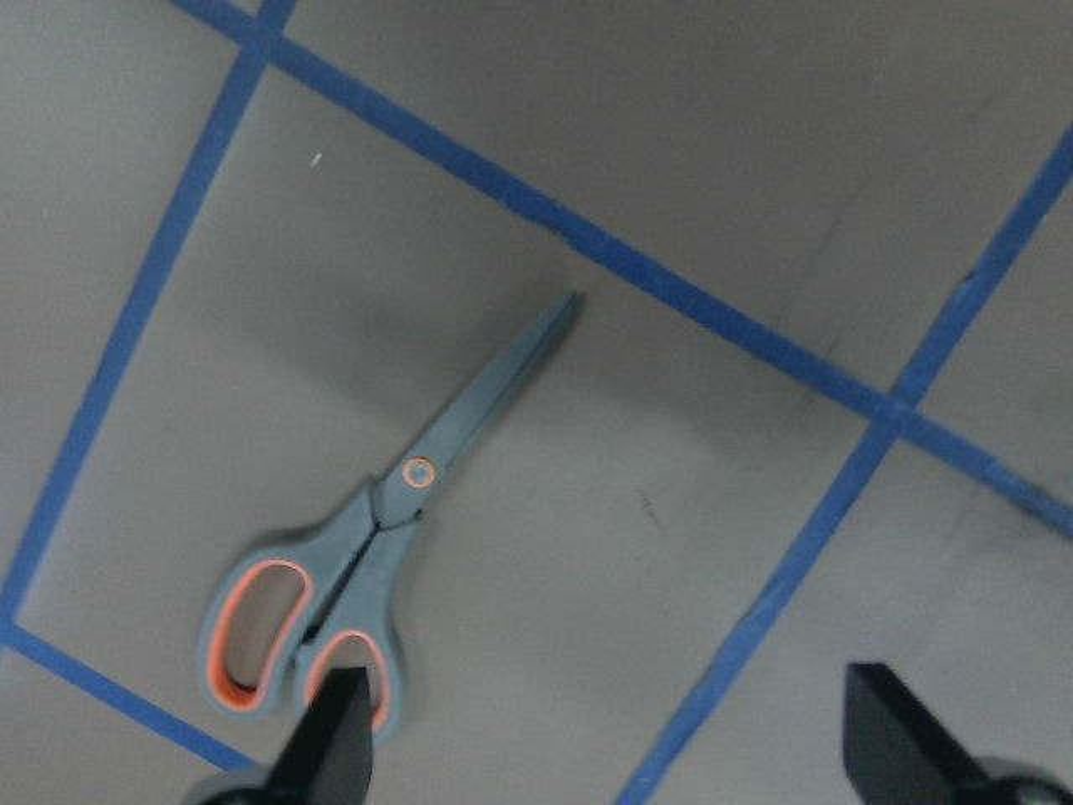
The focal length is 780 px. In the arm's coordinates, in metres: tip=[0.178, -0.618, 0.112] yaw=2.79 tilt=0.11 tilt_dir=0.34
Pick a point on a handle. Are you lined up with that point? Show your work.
Handle: pixel (319, 560)
Spot straight below the gripper: (604, 512)
Offset right in the image ≈ -0.101 m
Offset up in the image ≈ -0.018 m
Image right, in the arm's axes = (cos(yaw), sin(yaw)) = (cos(2.79), sin(2.79)) = (-0.939, 0.344)
Image up, in the arm's axes = (-sin(yaw), cos(yaw)) = (-0.344, -0.939)
Move = offset right × image right + offset up × image up = -0.101 × (-0.939, 0.344) + (-0.018) × (-0.344, -0.939) = (0.101, -0.018) m
Target = tip + move = (0.178, -0.618) + (0.101, -0.018) = (0.279, -0.636) m
Distance to move = √(0.101² + (-0.018)²) = 0.103 m
Lined up (within 0.02 m)? 0.103 ≥ 0.02, so no
